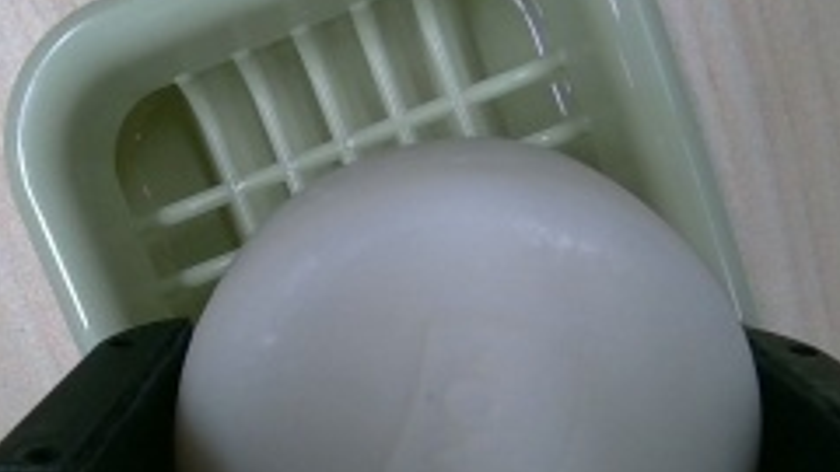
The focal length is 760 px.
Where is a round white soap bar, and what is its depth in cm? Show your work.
Position in the image: (470, 410)
Edges: (180, 428), (757, 428)
Size in the image = 757 - 180 = 577 px
Physical size ≈ 5.9 cm
Depth = focal length × physical size / size in the image = 760 × 5.9 / 577 = 7.8 cm
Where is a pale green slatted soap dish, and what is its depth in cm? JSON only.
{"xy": [428, 15], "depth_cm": 11.3}
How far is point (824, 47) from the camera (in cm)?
12.3
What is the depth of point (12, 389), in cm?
13.6
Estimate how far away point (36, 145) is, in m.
0.095
